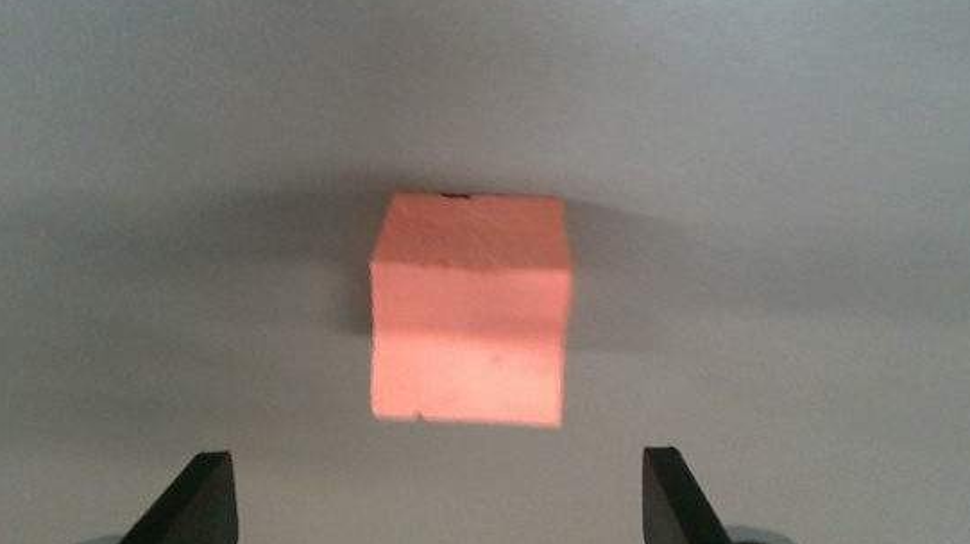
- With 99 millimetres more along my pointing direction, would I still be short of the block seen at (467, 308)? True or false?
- False
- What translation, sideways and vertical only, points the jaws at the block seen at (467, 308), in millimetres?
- 6 millimetres to the right and 20 millimetres up
